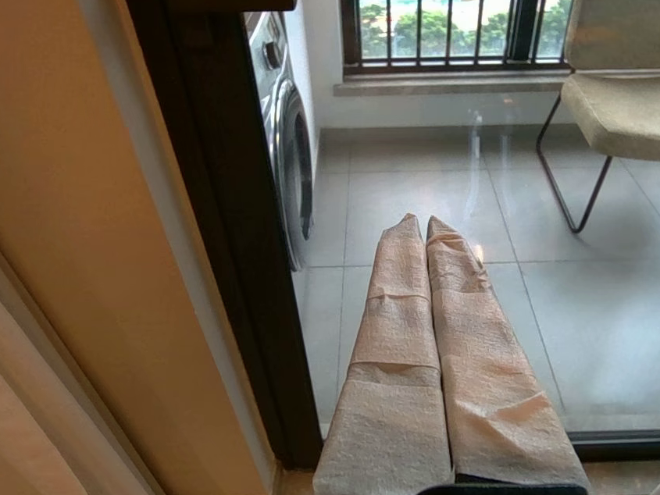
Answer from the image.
The distance between the lens and point (296, 383) is 0.953m.
The depth of point (131, 24) is 0.548m.
From point (183, 229) to point (69, 418) it is 0.317m.
From the lens, point (66, 98) is about 0.527m away.
Depth comparison of point (183, 229) and point (60, 126): the farther is point (183, 229).
The extra depth of point (69, 418) over point (126, 140) is 0.176m.
Point (131, 24) lies at a distance from point (126, 140) of about 0.116m.
